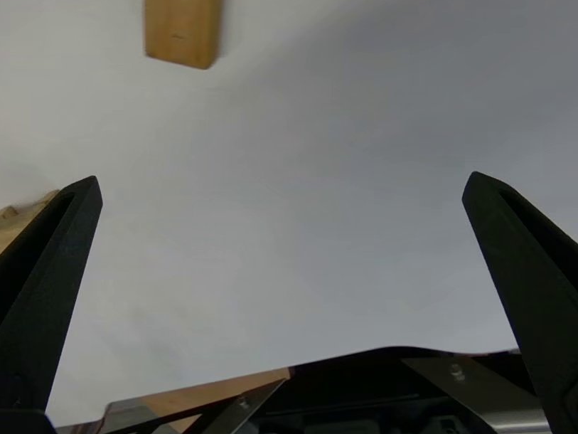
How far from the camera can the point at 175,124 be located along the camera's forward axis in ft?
0.830

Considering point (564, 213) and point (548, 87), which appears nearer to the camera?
point (548, 87)

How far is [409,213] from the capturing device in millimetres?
262

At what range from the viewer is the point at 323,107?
0.767ft

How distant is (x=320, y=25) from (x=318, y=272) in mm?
152

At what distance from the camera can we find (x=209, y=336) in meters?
0.359

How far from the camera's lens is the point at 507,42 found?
0.670 ft

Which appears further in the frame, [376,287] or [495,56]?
[376,287]

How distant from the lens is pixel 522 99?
0.713ft

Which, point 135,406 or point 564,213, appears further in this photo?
point 135,406

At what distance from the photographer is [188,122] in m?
0.251

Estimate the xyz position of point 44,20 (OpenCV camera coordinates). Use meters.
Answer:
(-0.129, -0.104, 0.227)

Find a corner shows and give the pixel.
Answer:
(10, 225)

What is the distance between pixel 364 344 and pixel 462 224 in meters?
0.119

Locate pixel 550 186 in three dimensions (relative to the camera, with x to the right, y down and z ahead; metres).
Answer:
(0.128, -0.015, 0.241)

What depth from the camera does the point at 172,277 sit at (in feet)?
1.075

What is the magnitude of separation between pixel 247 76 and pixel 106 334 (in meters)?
0.271

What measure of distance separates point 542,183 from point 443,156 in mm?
50
